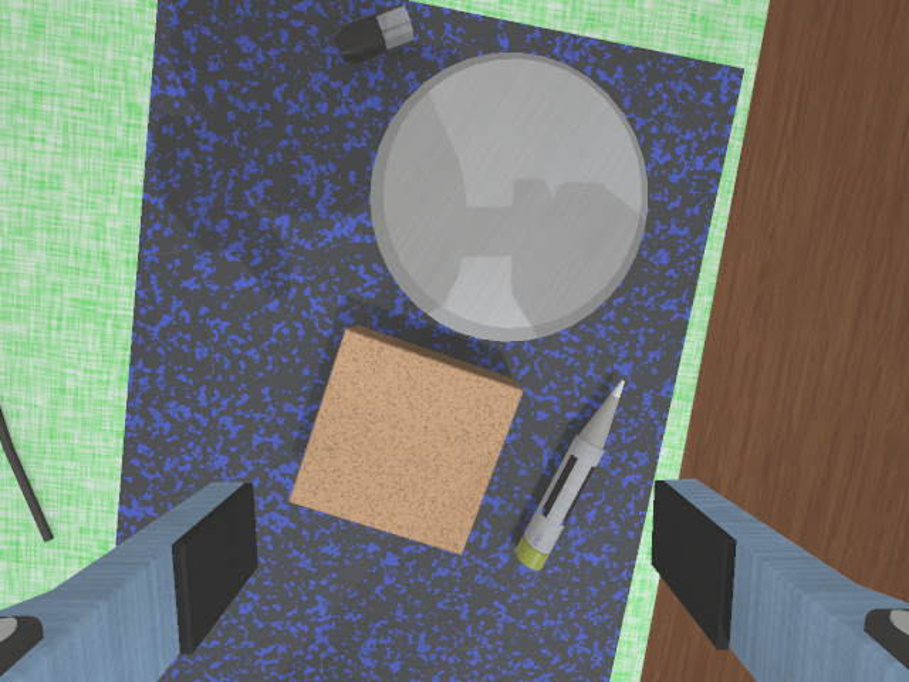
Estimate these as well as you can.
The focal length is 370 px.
Would the gripper still be short of the box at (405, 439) after advancing 4 cm in the direction it points? (yes/no) Yes
Which is closer to your fingertips, the marker or the point at (88, 509)? The marker
How far ahead along the tool axis is the plug from the TCP? About 10.7 cm
What's the forward offset of the can from the fingertips along the tool axis? About 1.1 cm
